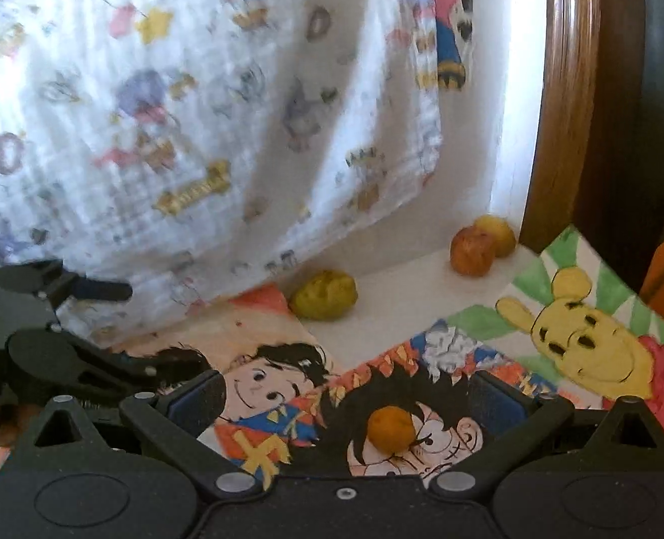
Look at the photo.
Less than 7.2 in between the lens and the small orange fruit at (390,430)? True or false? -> false
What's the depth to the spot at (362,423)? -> The camera is 11.5 in from the spot at (362,423).
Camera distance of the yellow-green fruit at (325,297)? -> Its depth is about 15.1 in.
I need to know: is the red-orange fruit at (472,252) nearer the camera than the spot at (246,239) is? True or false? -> false
